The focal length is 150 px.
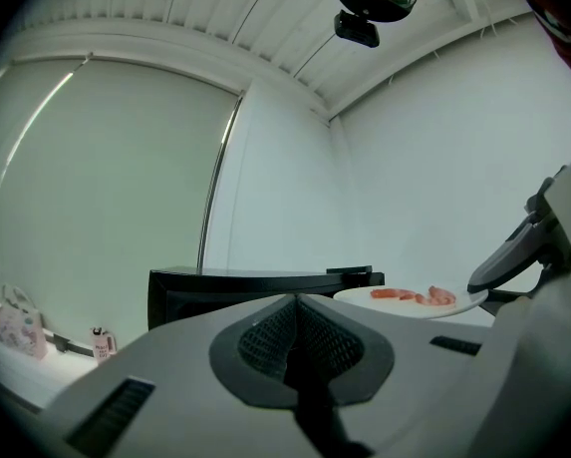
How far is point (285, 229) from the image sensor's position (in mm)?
1034

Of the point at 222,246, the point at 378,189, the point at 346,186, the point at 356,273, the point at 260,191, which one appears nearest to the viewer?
the point at 356,273

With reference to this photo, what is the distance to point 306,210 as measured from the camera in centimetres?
118.7

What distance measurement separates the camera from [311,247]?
1143 mm

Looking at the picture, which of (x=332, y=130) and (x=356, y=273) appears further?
(x=332, y=130)

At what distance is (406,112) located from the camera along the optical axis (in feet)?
3.256

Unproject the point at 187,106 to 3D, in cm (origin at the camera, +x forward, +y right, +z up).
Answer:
(94.7, -86.4, 103.7)

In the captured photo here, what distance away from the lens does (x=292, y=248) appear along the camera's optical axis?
104.0 cm

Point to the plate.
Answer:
(411, 305)

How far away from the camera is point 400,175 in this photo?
1054mm

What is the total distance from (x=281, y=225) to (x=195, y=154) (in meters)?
0.834

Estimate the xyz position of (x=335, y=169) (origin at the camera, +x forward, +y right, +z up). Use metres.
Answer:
(1.583, 0.566, 0.686)

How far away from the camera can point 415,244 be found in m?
0.908

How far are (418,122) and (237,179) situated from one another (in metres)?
1.676

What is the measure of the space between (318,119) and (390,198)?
137.4 centimetres

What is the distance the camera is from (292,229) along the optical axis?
3.515 ft

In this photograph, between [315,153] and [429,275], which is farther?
[315,153]
